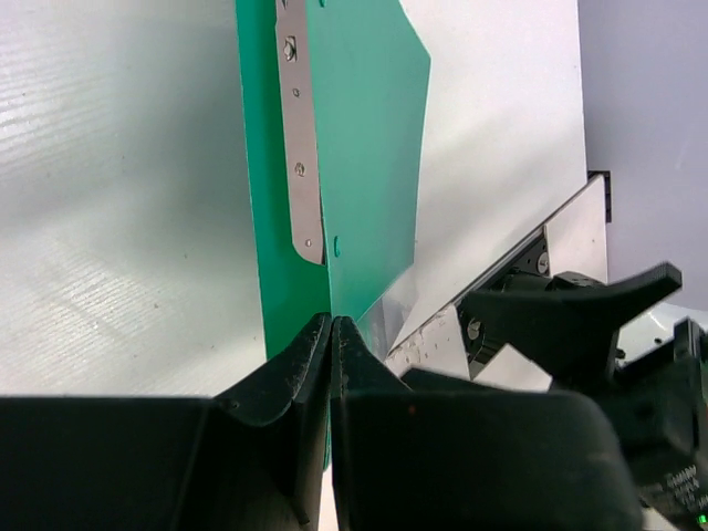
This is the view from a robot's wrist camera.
Taking depth into account, what's the distance between the point at (180,194) and the point at (43,219)? A rough figure will do. -> roughly 80 mm
how far away is the point at (638,462) from the camera in this shot
A rough figure will do. -> 194 mm or so.
Okay, how far behind the point at (453,102) does the point at (584,207) sit? A rough figure will do. -> My estimate is 226 mm.
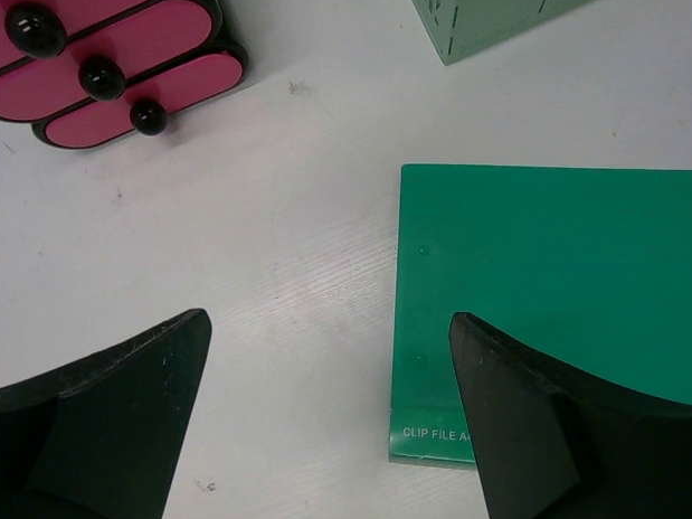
Taking depth into account, what's the distance between the point at (195,439) and the point at (446,145)? A rough figure will do. -> roughly 330 mm
how far away is the point at (446,145) from the camera in this shot
A rough figure will do. -> 373 mm or so.
Okay, how far behind the point at (67,427) does the point at (195,439) sit? A rough figure will do. -> My estimate is 295 mm.
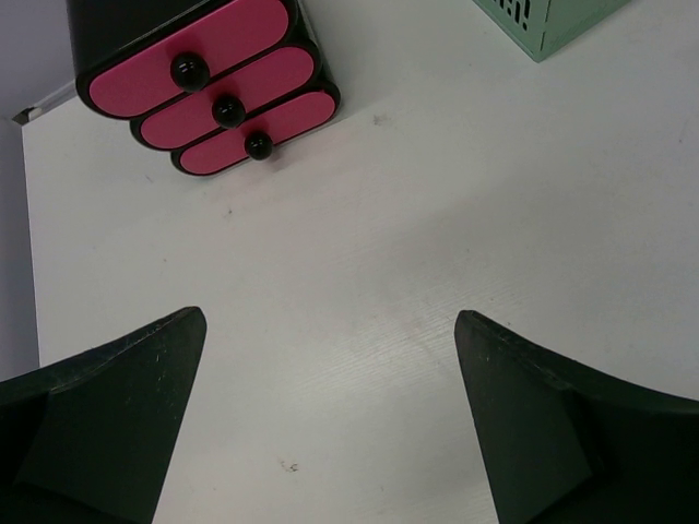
Taking depth into account, what's the distance between the point at (611,265) and the point at (552,442)? A rough figure will do. -> roughly 331 mm
how far away is the point at (483,412) from the camera in this shot
A rough figure will do. -> 122 mm or so.
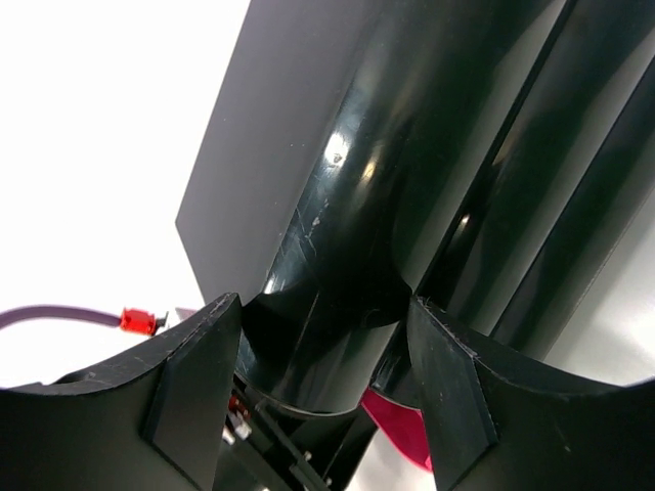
Taking depth into account, what's the distance between the point at (450,181) and the point at (449,439)? A rough figure will do. -> roughly 69 mm
how far away is the point at (576,324) from the camera in this shot
A rough figure will do. -> 221 mm or so.
